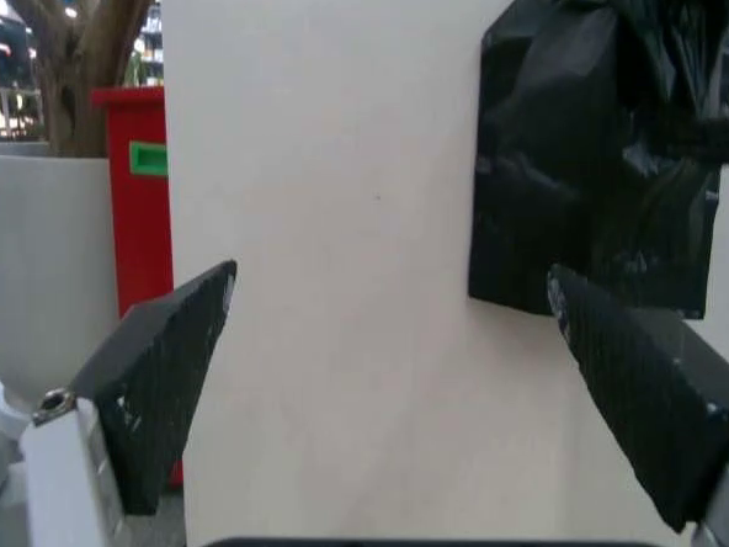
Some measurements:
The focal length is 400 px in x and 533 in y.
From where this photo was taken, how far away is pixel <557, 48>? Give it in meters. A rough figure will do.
0.44 meters
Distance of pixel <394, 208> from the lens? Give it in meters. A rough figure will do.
0.52 meters
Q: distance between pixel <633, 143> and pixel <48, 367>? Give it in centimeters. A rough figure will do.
99 centimeters
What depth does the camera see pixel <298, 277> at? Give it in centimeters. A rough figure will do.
54 centimeters
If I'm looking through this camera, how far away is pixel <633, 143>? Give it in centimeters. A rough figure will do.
44 centimeters
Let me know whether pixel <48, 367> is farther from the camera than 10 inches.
yes
